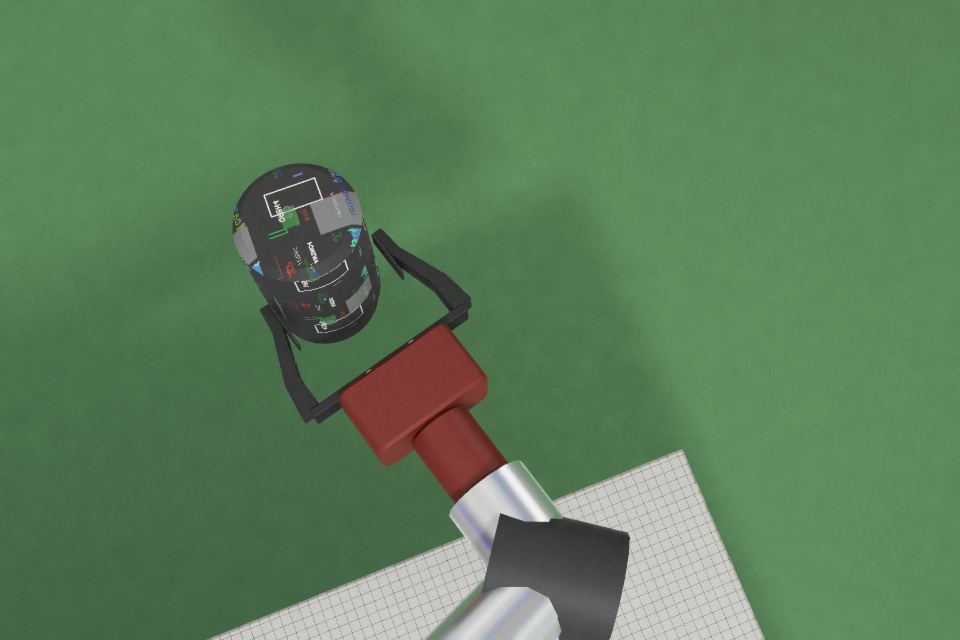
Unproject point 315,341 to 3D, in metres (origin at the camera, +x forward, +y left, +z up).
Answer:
(0.862, 0.121, -0.016)

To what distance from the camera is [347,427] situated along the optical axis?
160.6 cm

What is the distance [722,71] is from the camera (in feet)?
5.64

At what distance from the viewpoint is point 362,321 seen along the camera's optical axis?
2.782 feet

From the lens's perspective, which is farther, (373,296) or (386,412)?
(373,296)

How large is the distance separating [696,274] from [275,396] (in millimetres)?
610

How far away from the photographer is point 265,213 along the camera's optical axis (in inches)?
29.66

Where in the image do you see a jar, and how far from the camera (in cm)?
(309, 251), 74.3 cm

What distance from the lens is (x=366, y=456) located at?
1597 millimetres

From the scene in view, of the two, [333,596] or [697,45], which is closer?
[333,596]

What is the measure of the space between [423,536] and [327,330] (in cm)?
79.6

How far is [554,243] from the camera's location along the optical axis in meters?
1.66

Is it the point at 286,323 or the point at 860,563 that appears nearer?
the point at 286,323

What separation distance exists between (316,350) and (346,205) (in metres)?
0.90

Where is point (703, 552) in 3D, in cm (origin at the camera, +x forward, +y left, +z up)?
(93.3, -17.7, -18.5)

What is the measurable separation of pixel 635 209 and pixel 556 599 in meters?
1.04

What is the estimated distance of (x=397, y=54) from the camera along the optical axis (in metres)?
1.73

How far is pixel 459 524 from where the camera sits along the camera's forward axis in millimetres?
743
